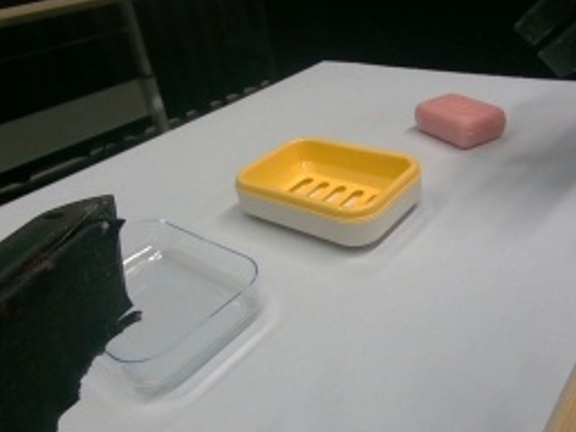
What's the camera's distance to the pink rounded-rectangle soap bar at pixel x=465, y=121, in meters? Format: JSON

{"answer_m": 0.446}

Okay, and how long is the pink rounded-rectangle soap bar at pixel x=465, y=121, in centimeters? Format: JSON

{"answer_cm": 8.5}

